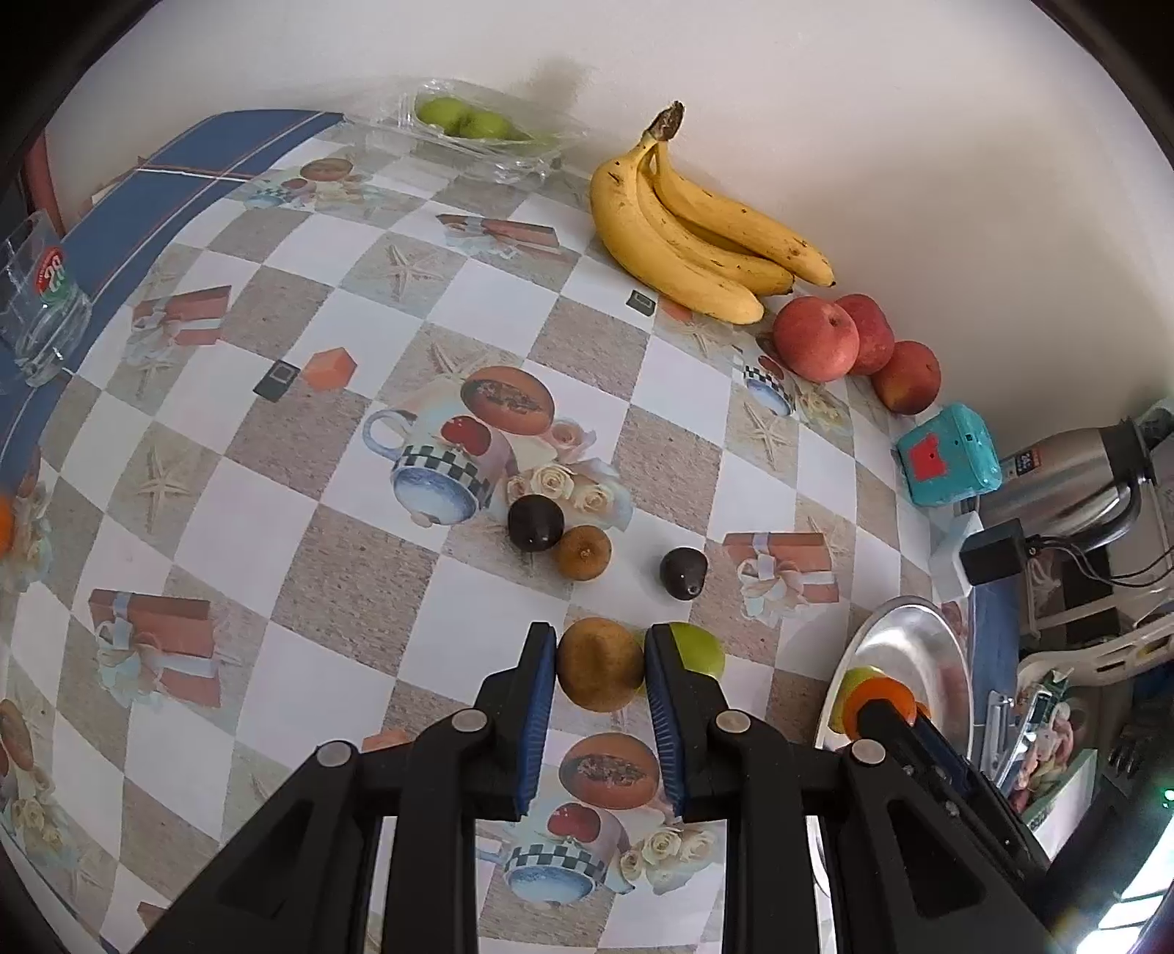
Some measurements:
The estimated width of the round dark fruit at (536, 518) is 26 mm.
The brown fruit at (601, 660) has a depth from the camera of 114 mm.
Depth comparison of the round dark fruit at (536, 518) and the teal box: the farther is the teal box.
